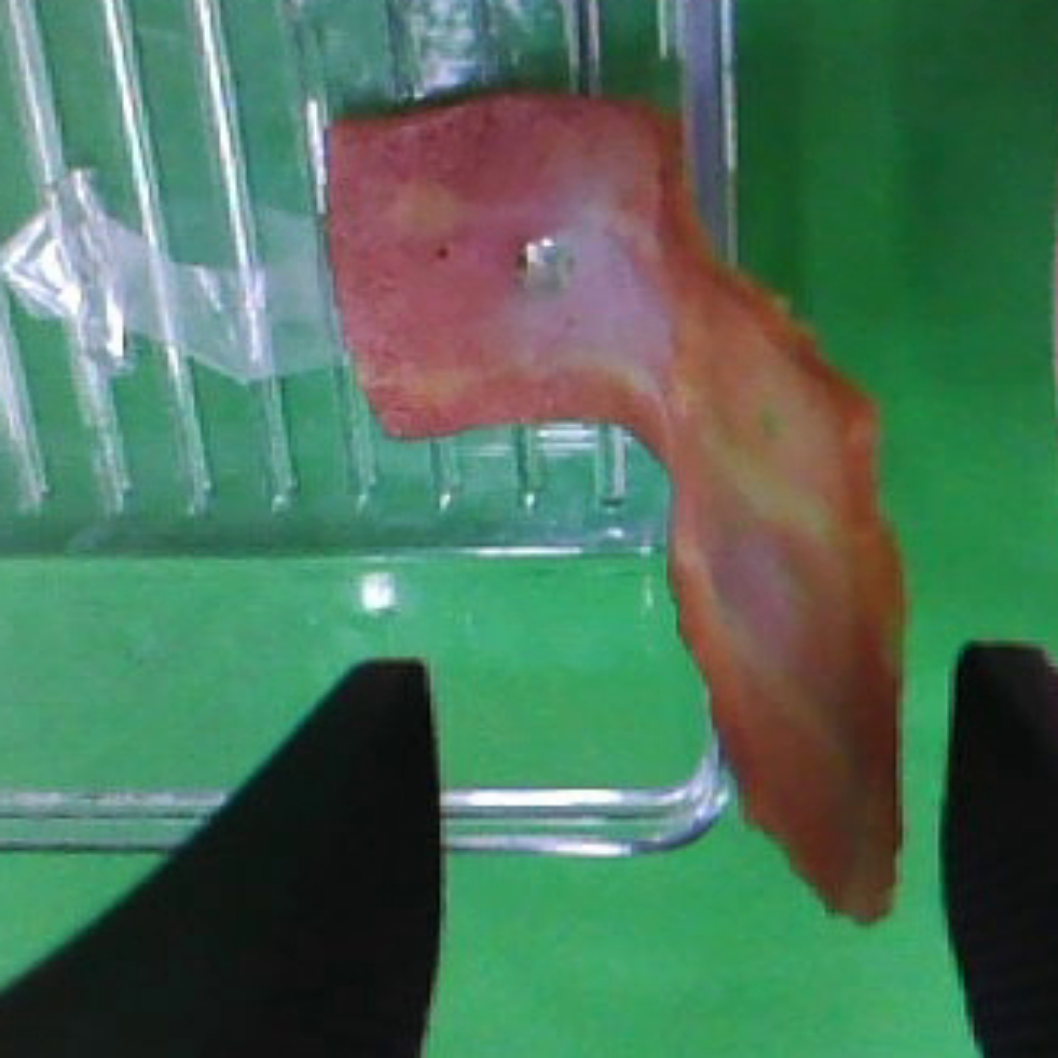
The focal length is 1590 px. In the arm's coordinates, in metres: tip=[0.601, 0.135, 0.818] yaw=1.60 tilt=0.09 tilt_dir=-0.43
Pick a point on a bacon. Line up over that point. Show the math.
Bacon: at (532, 273)
Going straight down, the gripper lands at: (682, 669)
Gap right in the picture ~ -0.020 m
Gap up in the picture ~ 0.006 m
Picture right, in the arm's axes = (cos(yaw), sin(yaw)) = (cos(1.60), sin(1.60)) = (-0.029, 1.000)
Picture up, in the arm's axes = (-sin(yaw), cos(yaw)) = (-1.000, -0.029)
Move = gap right * picture right + gap up * picture up = -0.020 * (-0.029, 1.000) + 0.006 * (-1.000, -0.029) = (-0.005, -0.020) m
New position = tip + move = (0.601, 0.135) + (-0.005, -0.020) = (0.596, 0.115) m
Distance to move = sqrt((-0.005)**2 + (-0.020)**2) = 0.021 m
Lined up before the move (within 0.02 m)? 0.021 >= 0.02, so no
